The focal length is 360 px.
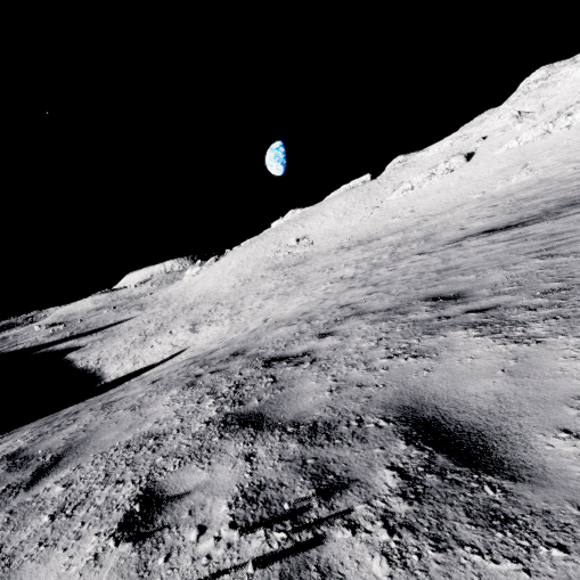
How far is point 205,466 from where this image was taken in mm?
2624

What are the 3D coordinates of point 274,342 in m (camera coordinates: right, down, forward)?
(-0.32, 1.02, 6.91)

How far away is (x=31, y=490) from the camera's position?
3.33 meters

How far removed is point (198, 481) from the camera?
2.43m

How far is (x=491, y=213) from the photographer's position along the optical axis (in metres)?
29.2

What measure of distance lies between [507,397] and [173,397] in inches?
169

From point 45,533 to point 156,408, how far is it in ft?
8.13

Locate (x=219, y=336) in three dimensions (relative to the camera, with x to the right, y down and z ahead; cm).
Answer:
(-587, 391, 2958)

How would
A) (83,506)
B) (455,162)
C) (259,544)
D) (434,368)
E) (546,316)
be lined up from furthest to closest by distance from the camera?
1. (455,162)
2. (546,316)
3. (434,368)
4. (83,506)
5. (259,544)

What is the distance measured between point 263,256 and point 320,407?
218ft

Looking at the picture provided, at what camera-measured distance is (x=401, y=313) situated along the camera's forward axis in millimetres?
5749

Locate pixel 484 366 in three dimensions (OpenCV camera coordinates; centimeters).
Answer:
(152, 61, 292)

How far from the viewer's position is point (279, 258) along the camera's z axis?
64193mm

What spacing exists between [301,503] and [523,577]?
1.02m

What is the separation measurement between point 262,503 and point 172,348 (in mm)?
36565

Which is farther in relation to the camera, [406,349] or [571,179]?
[571,179]

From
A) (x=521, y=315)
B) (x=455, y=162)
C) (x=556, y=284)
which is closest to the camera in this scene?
(x=521, y=315)

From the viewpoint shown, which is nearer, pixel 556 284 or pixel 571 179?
pixel 556 284

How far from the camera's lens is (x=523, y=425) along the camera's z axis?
2.05 meters

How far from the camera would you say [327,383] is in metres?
3.63

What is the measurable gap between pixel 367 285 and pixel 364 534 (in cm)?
1206

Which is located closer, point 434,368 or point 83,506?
point 83,506

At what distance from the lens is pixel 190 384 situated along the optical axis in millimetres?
5742
